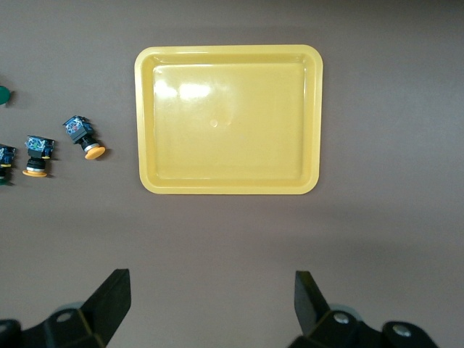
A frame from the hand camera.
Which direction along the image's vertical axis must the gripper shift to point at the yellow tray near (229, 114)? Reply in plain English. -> Seen from the hand camera, aiming at the yellow tray near (229, 114) calls for a shift up.
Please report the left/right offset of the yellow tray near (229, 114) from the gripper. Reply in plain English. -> Relative to the jaws, the side-to-side position of the yellow tray near (229, 114) is 6 mm right.
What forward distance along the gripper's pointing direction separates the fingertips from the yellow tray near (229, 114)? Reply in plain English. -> The approach depth from the fingertips to the yellow tray near (229, 114) is about 384 mm.
